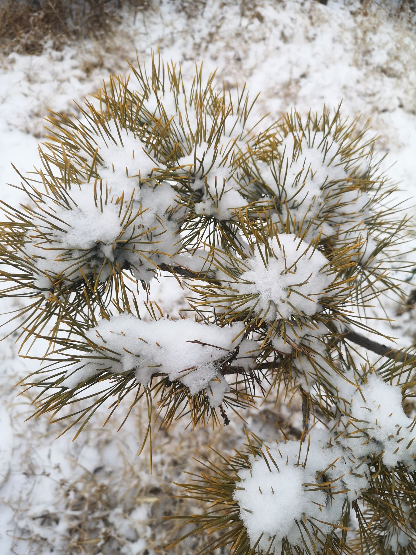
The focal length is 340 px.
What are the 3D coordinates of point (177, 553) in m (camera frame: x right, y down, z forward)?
(-0.11, 1.02, 1.26)

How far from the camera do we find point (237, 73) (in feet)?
7.89

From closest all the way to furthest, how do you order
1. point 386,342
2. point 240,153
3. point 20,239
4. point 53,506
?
1. point 20,239
2. point 240,153
3. point 53,506
4. point 386,342

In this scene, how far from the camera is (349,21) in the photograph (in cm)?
272

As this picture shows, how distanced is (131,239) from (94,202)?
69mm

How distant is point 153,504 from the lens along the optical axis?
1.33m

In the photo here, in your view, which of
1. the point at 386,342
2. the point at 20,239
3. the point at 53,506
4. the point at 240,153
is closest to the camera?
the point at 20,239

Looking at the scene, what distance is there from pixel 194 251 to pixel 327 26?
9.85 feet

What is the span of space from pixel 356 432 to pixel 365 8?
3517 millimetres

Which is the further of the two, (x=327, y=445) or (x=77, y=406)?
(x=77, y=406)

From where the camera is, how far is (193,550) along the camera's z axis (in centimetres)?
127

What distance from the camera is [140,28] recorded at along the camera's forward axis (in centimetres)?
247

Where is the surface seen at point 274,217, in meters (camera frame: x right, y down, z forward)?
(0.12, -0.11, 0.62)

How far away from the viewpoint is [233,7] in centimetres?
265

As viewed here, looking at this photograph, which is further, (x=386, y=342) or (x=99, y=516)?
(x=386, y=342)

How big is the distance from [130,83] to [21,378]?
198cm

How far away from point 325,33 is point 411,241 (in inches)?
71.6

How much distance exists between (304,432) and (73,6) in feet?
10.1

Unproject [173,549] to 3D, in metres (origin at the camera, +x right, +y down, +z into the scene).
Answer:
(-0.13, 1.01, 1.27)

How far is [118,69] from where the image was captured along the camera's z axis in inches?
89.8

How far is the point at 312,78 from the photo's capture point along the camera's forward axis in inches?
96.8

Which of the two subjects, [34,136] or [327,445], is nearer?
[327,445]

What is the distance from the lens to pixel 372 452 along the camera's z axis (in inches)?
19.3
